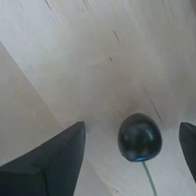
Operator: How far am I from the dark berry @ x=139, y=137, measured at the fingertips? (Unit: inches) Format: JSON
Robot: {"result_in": 0.4}
